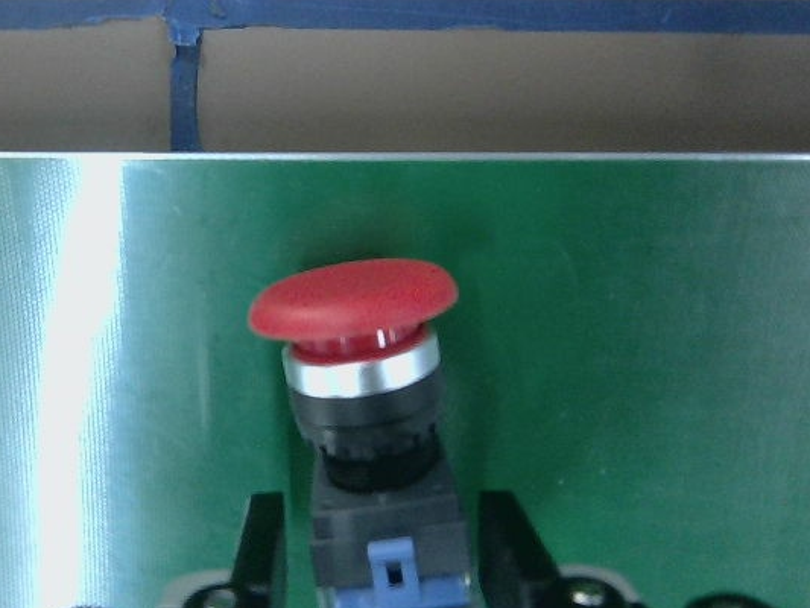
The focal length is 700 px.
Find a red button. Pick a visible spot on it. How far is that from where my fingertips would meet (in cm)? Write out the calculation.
Where the fingertips would meet: at (381, 536), depth ≈ 16.0 cm
Red button: at (353, 310), depth ≈ 13.0 cm
Forward = object depth - fingertip depth = 13.0 - 16.0 = -3.0 cm
Right of the fingertips ≈ -0.7 cm
Down from the fingertips ≈ -5.3 cm
Straight-line distance = sqrt(forward^2 + right^2 + down^2) = sqrt((-3.0)^2 + (-0.7)^2 + (-5.3)^2) = 6.1 cm
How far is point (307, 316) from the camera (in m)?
0.13
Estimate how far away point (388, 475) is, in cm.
13.4
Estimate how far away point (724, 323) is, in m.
0.15
